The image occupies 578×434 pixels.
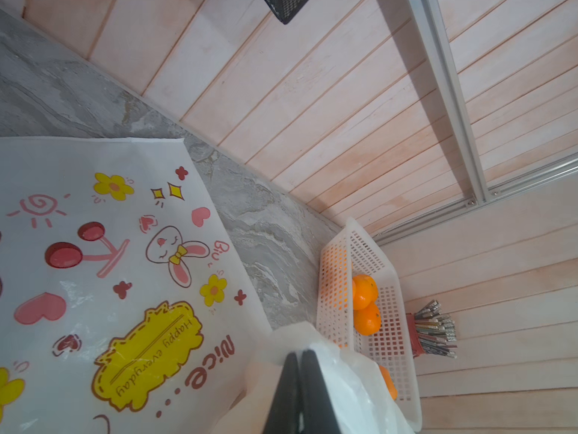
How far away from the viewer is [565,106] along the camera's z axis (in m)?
0.485

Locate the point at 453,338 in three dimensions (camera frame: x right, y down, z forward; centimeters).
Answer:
(39.2, 27.1, 57.3)

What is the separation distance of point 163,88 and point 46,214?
24.5 centimetres

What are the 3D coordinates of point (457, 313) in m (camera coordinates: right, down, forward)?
(0.466, 0.248, 0.662)

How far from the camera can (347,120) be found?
490 mm

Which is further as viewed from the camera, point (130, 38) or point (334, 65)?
point (334, 65)

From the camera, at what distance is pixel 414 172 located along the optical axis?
0.623 m

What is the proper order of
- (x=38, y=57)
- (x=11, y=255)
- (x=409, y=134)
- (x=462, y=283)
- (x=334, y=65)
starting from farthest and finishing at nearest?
1. (x=462, y=283)
2. (x=409, y=134)
3. (x=334, y=65)
4. (x=38, y=57)
5. (x=11, y=255)

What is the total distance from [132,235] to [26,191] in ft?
0.302

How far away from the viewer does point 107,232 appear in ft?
0.933

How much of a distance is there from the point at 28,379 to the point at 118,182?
0.622ft

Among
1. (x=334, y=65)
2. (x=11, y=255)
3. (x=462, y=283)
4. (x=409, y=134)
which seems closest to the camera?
(x=11, y=255)

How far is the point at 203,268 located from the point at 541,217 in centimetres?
80.8

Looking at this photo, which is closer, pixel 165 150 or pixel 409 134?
pixel 165 150

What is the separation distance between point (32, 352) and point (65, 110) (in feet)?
0.789

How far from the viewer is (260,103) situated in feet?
1.465

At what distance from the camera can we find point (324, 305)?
1.602ft

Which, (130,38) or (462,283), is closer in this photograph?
(130,38)

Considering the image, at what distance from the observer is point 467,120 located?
0.451 metres

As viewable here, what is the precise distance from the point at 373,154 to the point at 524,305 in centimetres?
51.1

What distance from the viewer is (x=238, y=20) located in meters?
0.342

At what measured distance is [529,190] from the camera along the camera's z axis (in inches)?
25.11

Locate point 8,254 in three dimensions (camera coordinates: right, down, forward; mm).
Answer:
(-232, 29, 224)
